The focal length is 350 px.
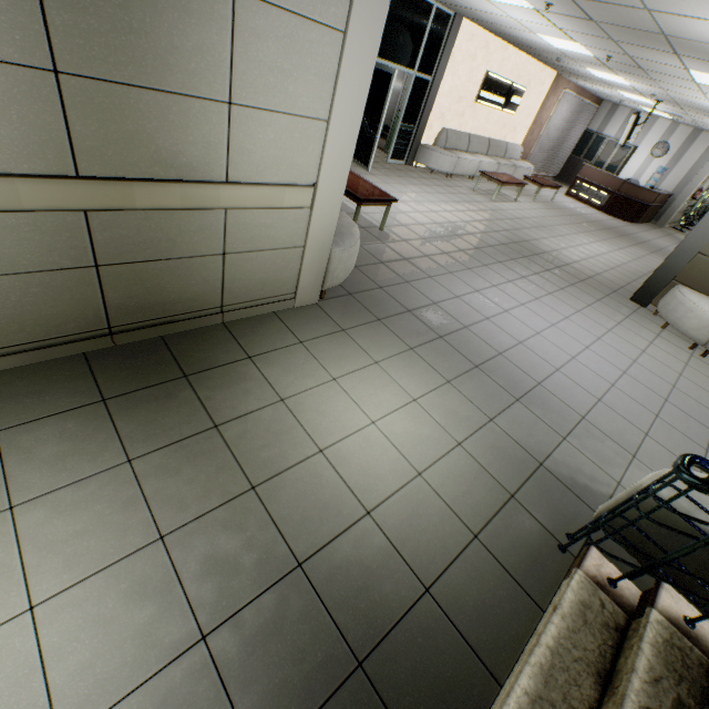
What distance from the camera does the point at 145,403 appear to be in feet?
7.57

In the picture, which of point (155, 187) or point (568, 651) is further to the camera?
point (155, 187)

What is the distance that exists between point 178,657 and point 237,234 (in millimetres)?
2475

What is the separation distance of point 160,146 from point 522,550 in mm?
3260

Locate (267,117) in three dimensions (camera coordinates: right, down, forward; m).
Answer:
(-0.56, -1.52, 2.27)

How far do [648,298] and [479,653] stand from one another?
701cm

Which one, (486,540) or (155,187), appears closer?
(155,187)

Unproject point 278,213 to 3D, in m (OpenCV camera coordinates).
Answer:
(-0.59, -1.11, 2.77)

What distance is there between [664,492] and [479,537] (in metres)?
1.12

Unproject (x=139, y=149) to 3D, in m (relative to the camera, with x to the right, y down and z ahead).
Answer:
(-1.19, -1.13, 1.96)

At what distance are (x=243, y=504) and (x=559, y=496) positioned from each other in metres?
2.28

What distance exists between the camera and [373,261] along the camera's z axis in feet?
15.9

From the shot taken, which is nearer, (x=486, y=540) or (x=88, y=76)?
(x=88, y=76)

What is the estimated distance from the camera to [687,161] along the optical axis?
13828 millimetres

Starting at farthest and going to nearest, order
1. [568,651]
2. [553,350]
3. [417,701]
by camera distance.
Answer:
[553,350], [568,651], [417,701]

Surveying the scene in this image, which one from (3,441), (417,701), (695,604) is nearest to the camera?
(417,701)

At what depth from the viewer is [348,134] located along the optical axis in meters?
2.69

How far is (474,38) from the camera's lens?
29.5ft

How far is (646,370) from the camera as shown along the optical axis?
461 cm

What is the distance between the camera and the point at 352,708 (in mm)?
1503

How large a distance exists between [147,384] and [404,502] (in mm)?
1891

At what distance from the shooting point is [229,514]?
194 cm

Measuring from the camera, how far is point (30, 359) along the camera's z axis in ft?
7.48
